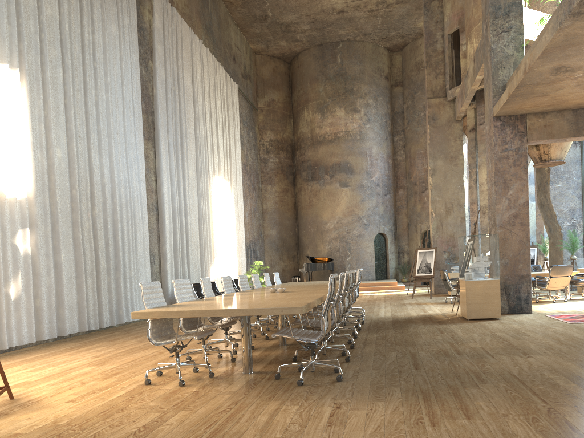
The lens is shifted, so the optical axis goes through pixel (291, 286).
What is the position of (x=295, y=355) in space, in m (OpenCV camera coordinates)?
(0.04, 0.80, 5.89)

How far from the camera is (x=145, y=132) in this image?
12.7 metres

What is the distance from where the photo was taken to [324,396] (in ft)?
13.9

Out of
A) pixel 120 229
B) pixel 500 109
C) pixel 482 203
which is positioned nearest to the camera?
pixel 500 109

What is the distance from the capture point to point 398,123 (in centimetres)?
2493

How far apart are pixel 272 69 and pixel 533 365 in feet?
75.5

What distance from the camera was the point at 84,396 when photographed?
4.65 m

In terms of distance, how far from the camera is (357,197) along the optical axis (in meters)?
23.6

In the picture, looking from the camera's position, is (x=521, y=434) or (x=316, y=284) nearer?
(x=521, y=434)

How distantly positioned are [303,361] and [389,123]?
21657mm

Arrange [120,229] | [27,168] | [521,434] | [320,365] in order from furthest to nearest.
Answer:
1. [120,229]
2. [27,168]
3. [320,365]
4. [521,434]

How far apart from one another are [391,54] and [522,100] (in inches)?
711

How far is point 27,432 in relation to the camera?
362 centimetres

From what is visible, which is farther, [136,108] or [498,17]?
[136,108]

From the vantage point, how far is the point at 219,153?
697 inches

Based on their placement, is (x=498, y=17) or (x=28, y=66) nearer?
(x=28, y=66)

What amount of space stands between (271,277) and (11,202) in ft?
57.1

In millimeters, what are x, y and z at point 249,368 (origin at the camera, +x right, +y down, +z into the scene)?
(-451, 864, 5321)

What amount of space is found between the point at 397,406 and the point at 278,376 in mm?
1469

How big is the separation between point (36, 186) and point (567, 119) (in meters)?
9.63

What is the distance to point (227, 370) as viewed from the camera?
5.55 m

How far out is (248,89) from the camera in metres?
22.9

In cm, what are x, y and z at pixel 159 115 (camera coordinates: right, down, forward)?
(-346, -449, 1313)
